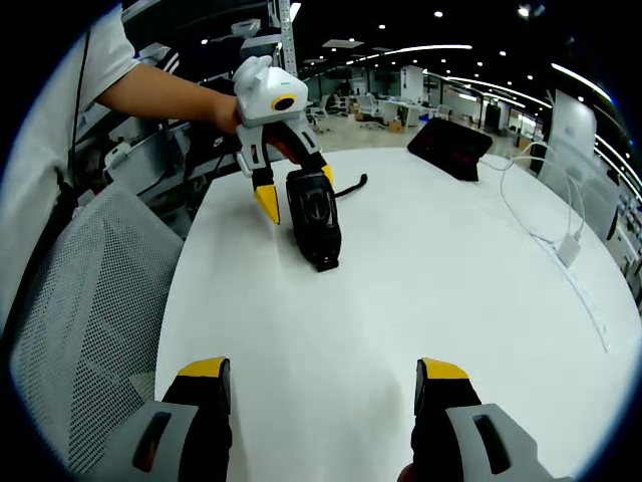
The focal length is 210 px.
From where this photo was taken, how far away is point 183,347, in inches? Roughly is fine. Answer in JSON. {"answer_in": 6}
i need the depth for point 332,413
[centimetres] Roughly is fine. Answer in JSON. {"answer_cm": 12}
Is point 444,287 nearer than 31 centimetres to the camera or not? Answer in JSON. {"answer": true}
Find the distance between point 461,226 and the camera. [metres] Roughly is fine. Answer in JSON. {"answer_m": 0.27}
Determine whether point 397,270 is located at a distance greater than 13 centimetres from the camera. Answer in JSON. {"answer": true}
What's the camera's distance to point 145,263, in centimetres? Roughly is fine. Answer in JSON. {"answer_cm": 21}
